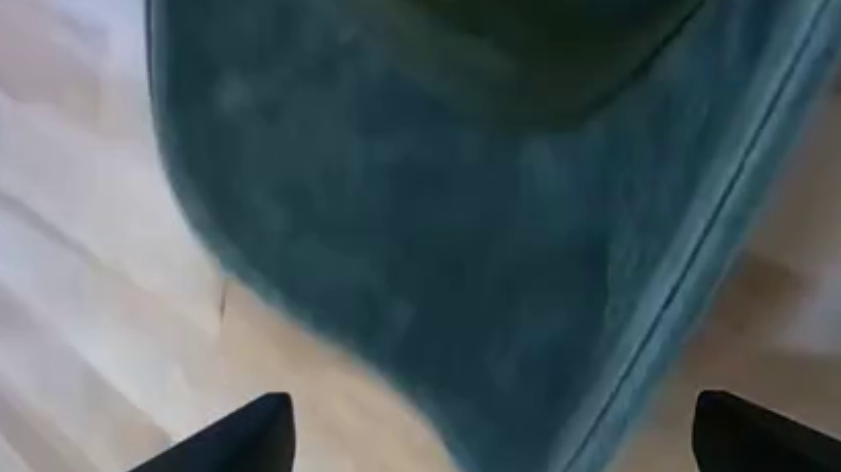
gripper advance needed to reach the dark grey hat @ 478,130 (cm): 6
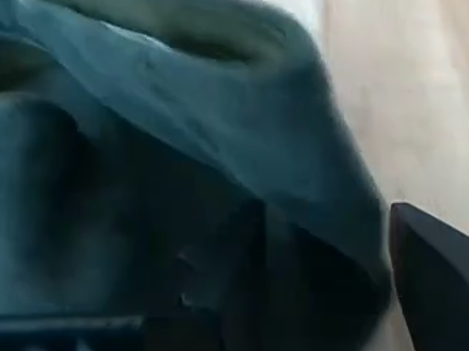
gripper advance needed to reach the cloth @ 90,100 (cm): 3
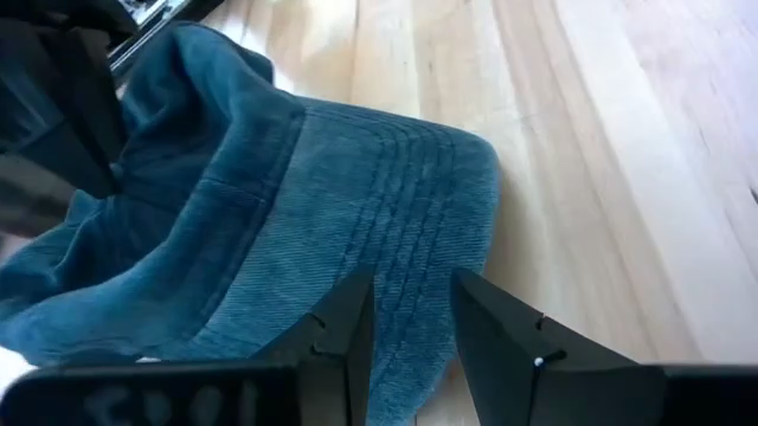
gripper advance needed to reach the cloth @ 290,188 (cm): 5
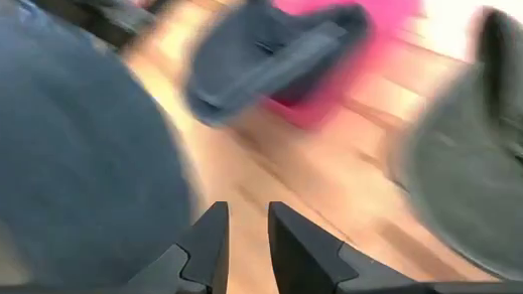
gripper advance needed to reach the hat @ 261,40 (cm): 38
